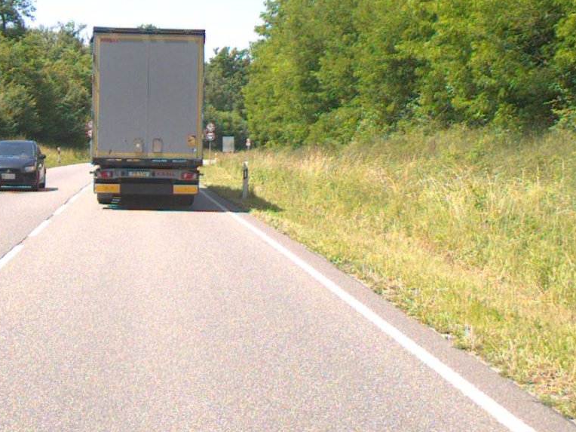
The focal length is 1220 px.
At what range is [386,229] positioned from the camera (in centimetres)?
2165

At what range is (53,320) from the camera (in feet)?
33.8

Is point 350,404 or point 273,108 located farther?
point 273,108

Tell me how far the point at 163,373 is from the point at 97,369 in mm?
445

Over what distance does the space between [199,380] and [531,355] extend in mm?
2581

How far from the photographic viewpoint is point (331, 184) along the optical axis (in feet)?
98.0

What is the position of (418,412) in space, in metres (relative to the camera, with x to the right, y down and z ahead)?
(0.74, 1.07, 7.14)

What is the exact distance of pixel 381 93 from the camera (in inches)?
1895

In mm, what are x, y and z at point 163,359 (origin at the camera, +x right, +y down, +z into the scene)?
(-866, 954, 8517)

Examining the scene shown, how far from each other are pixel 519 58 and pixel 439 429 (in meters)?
24.6

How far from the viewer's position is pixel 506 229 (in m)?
16.1

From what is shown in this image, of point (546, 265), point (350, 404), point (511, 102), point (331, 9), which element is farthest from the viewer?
point (331, 9)

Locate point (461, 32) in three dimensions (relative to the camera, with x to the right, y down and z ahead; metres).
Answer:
(4.77, -4.87, 34.04)

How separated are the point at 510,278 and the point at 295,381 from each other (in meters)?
7.06

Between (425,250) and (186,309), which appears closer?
(186,309)

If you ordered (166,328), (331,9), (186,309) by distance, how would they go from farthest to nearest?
(331,9), (186,309), (166,328)

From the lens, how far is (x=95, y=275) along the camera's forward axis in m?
13.9

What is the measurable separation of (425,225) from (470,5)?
1453 cm

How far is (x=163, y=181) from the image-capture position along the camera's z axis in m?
27.8

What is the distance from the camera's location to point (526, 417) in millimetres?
7139

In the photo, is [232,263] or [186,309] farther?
[232,263]

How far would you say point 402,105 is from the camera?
45844mm

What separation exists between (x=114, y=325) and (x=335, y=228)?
12.1 m
